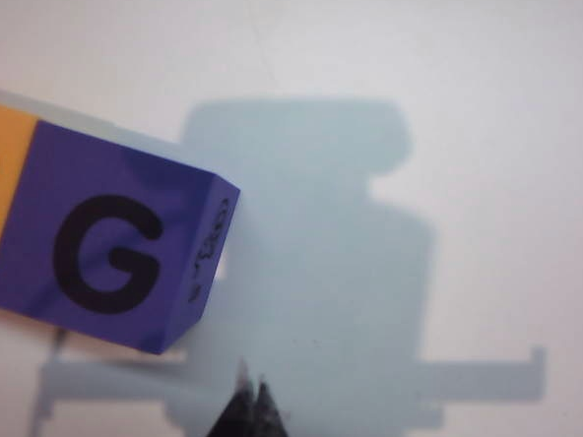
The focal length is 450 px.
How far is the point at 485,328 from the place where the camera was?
17.0 cm

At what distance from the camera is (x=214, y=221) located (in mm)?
139

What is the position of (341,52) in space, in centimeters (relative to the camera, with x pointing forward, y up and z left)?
(17.4, 6.4, -1.9)

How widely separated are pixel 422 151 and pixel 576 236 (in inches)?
2.62

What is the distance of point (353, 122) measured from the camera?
0.17 m

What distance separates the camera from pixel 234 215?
0.17 meters

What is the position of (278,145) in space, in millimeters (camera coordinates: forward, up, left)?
(173, 28, 5)

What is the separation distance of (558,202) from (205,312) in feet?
0.46

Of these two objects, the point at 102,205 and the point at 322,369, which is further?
the point at 322,369

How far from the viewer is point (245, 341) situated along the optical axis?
6.74 inches

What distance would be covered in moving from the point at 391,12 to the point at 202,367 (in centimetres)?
15.5

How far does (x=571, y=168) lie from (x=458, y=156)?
1.70 inches

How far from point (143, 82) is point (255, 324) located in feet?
0.34

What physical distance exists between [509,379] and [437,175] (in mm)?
82

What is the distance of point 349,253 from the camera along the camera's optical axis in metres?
0.17

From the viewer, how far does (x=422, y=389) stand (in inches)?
6.68

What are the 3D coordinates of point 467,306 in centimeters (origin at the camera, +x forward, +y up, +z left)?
(17.0, -3.4, -6.7)

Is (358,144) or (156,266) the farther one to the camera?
(358,144)

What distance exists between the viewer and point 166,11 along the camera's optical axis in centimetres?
17.5

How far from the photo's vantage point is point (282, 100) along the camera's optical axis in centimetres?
17.4

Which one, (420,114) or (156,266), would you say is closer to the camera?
(156,266)
